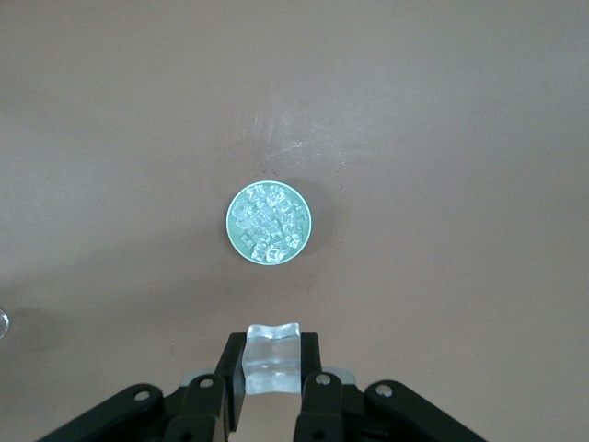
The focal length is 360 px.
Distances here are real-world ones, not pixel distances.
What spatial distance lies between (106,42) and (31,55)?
4.87 inches

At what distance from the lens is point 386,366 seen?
2.154ft

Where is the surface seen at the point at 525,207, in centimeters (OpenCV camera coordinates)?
(39.6, -2.6, 61.0)

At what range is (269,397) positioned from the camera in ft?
2.181

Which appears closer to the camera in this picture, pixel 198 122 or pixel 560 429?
pixel 198 122

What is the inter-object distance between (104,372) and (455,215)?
697mm

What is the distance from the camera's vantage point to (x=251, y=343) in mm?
148

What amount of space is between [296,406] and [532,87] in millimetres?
693

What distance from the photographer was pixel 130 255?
0.623 meters

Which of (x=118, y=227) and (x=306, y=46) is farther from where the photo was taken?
(x=118, y=227)

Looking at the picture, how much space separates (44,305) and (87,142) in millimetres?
306

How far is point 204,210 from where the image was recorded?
0.611 m

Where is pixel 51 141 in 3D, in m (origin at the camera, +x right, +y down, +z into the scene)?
(-0.411, -0.136, 0.593)

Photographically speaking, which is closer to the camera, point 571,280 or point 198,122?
point 198,122

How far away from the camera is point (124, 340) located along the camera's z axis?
648mm

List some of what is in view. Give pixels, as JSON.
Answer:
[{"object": "single clear ice cube", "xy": [272, 357]}]

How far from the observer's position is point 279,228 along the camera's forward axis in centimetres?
57.9

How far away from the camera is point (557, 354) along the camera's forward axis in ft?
2.143
